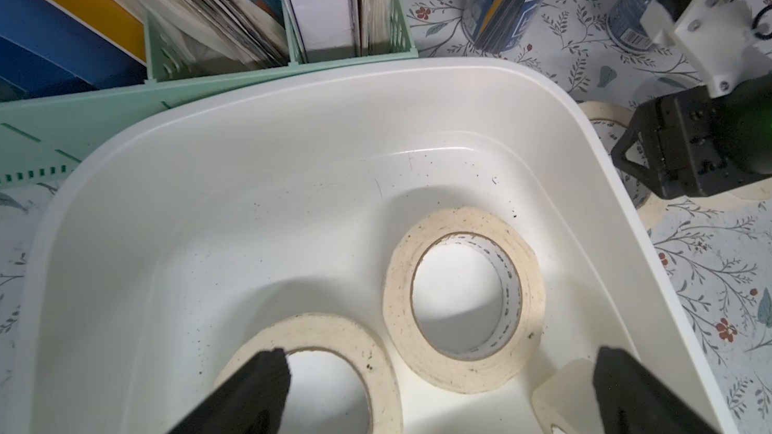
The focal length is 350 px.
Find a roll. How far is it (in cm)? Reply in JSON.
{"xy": [476, 369], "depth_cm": 22.8}
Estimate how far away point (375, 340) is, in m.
0.231
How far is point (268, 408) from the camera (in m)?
0.087
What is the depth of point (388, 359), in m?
0.232
